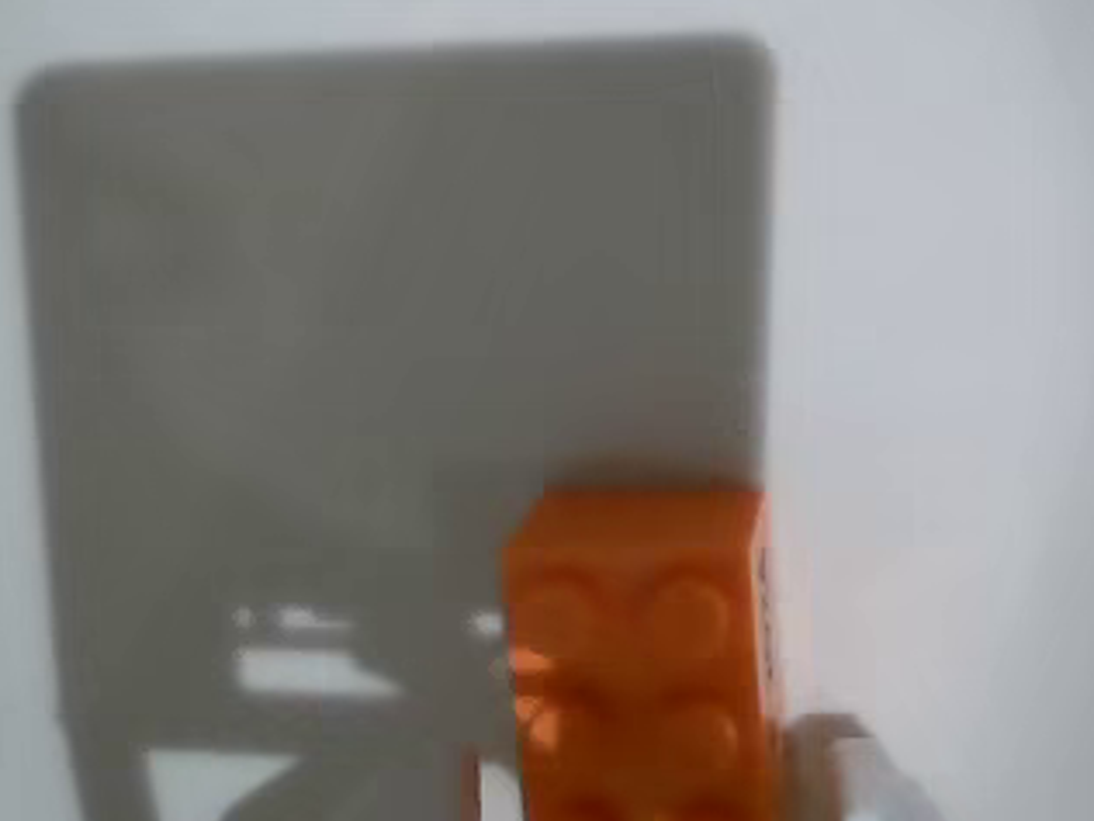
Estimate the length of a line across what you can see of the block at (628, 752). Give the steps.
True size ~ 1.9 cm
Opposite edges: (520, 761), (776, 741)
Size in pixels = sqrt((776 - 520)**2 + (761 - 741)**2) = 257 px
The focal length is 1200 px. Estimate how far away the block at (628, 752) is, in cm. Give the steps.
Distance from the camera = focal length * true size / size in pixels = 1200 * 1.9 / 257 = 8.9 cm
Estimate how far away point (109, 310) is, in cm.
11.4
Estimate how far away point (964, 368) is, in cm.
9.8
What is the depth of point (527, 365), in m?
0.106
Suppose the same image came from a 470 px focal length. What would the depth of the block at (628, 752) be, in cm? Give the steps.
Distance from the camera = focal length * true size / size in pixels = 470 * 1.9 / 257 = 3.5 cm
